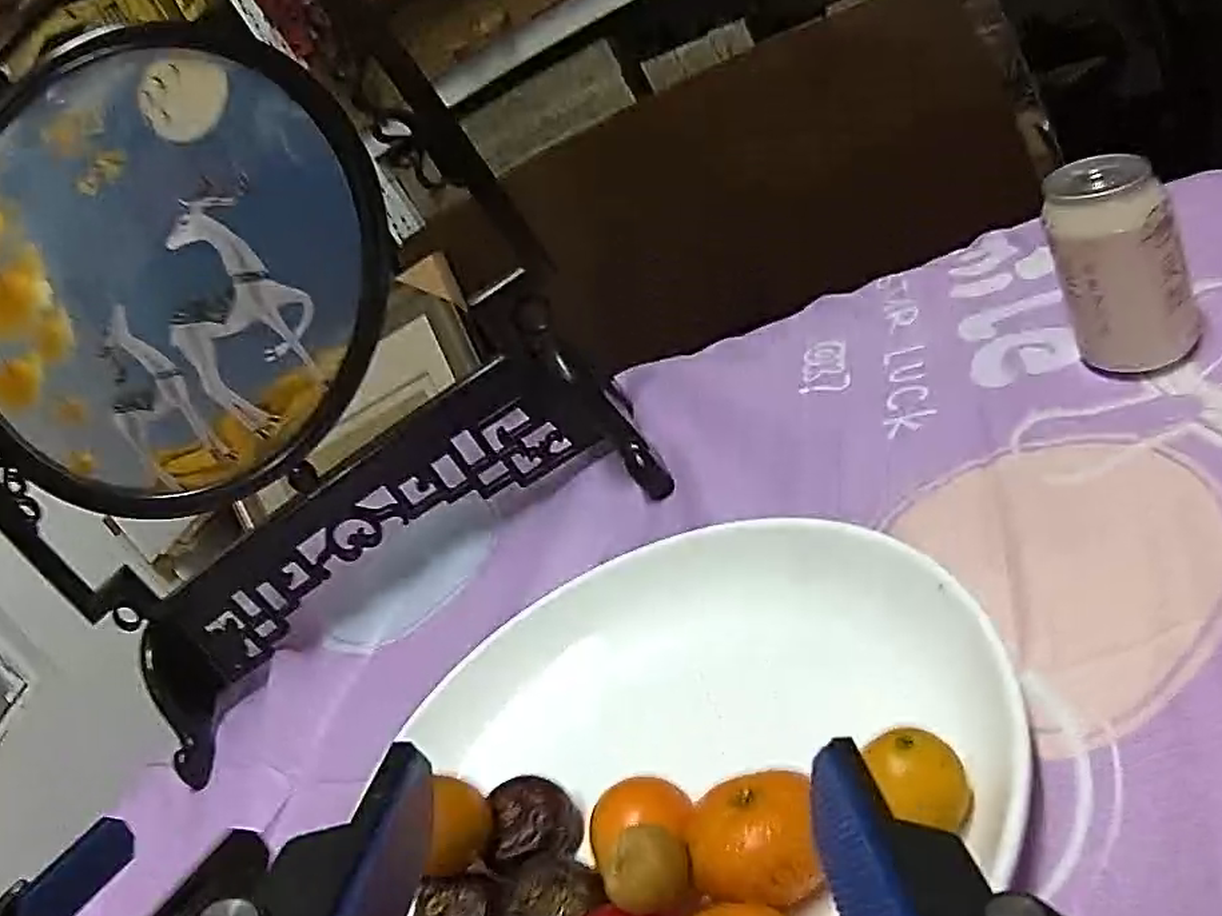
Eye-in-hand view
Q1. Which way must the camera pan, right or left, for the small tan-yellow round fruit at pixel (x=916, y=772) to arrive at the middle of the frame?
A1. right

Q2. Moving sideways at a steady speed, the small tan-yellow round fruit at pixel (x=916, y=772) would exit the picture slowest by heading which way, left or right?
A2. left

